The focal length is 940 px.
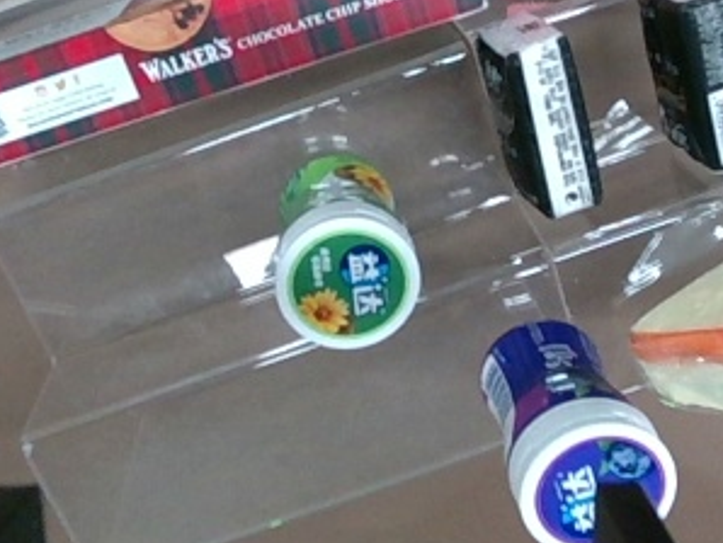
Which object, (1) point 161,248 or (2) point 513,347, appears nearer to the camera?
(2) point 513,347

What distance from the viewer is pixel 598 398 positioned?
12.97 inches

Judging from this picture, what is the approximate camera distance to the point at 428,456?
0.400 metres

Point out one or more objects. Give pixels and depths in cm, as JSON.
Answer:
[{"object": "blue-capped pot", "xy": [576, 447], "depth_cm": 31.3}]

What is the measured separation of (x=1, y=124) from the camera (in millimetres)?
374

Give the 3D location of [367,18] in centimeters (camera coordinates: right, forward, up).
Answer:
(0.2, 36.9, 10.2)

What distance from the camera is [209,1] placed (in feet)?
1.183

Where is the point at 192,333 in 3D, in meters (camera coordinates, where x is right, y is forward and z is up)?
(-0.079, 0.449, -0.028)

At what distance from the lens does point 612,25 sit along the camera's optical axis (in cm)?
47.1

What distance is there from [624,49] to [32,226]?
318mm

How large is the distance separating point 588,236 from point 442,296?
63 mm

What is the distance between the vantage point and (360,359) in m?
0.396

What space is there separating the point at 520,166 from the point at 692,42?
8.4cm

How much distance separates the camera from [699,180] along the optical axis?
15.00 inches

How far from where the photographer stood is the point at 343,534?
605 millimetres

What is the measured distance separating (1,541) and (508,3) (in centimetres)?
38.5

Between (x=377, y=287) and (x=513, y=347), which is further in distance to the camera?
(x=513, y=347)

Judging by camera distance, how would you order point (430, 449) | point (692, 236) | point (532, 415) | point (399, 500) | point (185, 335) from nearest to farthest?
point (532, 415)
point (692, 236)
point (430, 449)
point (185, 335)
point (399, 500)
